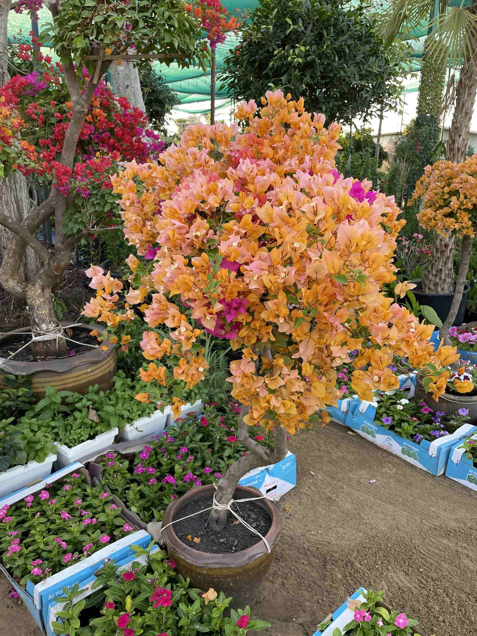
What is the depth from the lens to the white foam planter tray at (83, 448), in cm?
212.3
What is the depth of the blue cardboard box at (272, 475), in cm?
216.6
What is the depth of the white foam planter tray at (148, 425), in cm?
234.0
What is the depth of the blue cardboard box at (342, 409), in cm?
283.8
